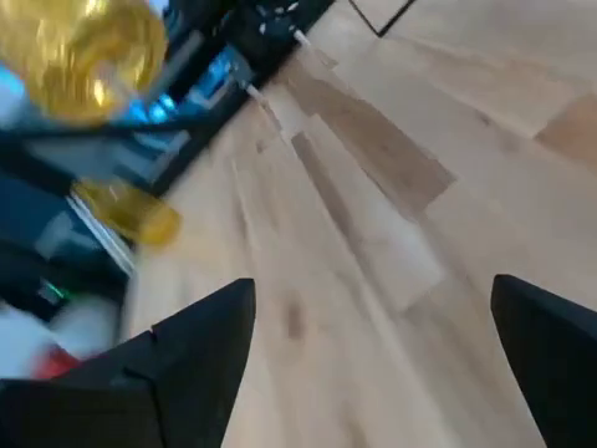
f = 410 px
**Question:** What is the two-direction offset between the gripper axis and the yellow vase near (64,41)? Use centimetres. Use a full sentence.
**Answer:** Relative to where the gripper currently aims, the yellow vase near (64,41) lies 11.7 cm left and 6.8 cm up.

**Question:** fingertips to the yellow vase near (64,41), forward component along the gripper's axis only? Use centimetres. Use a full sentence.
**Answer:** The approach depth from the fingertips to the yellow vase near (64,41) is about 7.5 cm.

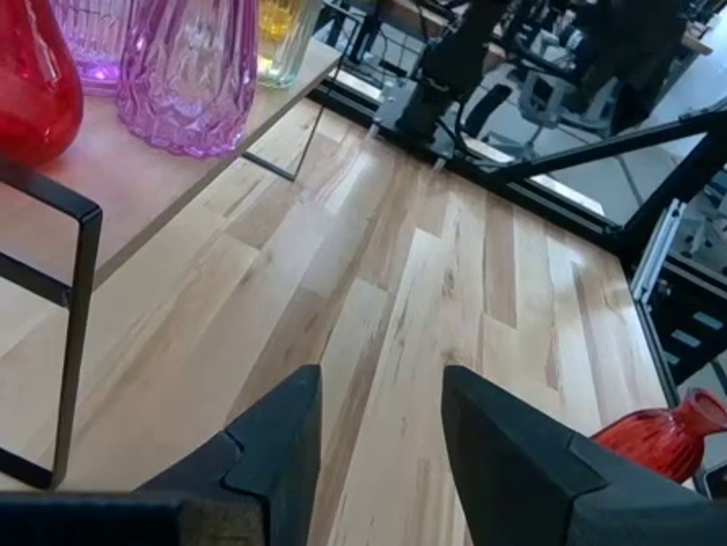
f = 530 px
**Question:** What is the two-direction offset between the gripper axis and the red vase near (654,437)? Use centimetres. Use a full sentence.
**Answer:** Relative to where the gripper currently aims, the red vase near (654,437) lies 22.6 cm right and 17.9 cm down.

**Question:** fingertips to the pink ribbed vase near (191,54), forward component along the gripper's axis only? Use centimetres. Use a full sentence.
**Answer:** The approach depth from the fingertips to the pink ribbed vase near (191,54) is about 18.2 cm.

